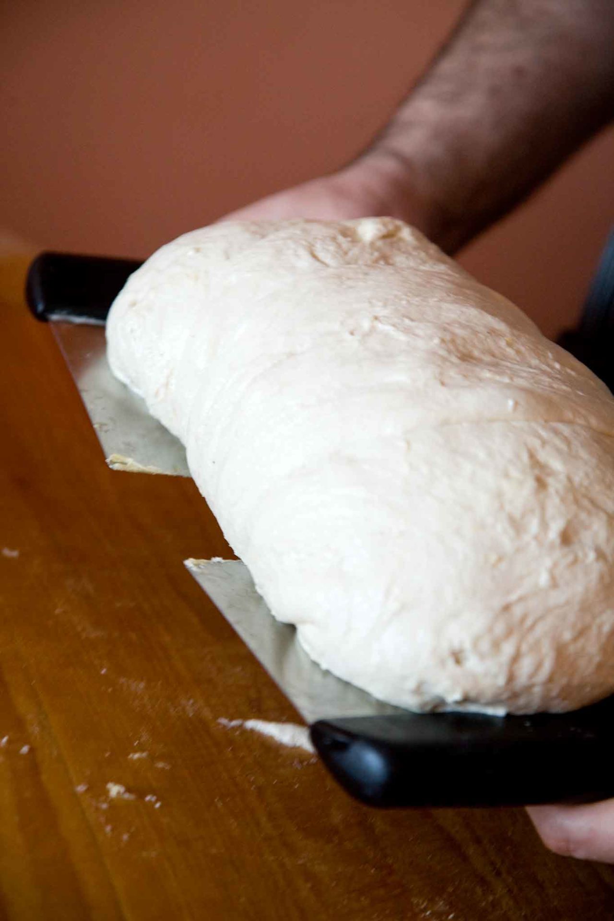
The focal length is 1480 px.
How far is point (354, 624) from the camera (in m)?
0.460
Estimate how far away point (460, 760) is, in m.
0.438
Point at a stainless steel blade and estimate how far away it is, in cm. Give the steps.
Pixel: (281, 646)
Endpoints: (194, 560), (351, 714)
Size in pixels = sqrt((351 - 194)^2 + (714 - 560)^2) = 220 px
Actual size ≈ 7.1 cm
Distance = focal length * actual size / size in pixels = 1480 * 7.1 / 220 = 47.8 cm
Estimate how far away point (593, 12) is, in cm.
75.4
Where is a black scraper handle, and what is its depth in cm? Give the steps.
Pixel: (76, 286)
Endpoints: (26, 293), (138, 267)
Size in pixels = sqrt((138 - 26)^2 + (293 - 267)^2) = 115 px
Actual size ≈ 4.9 cm
Distance = focal length * actual size / size in pixels = 1480 * 4.9 / 115 = 63.1 cm
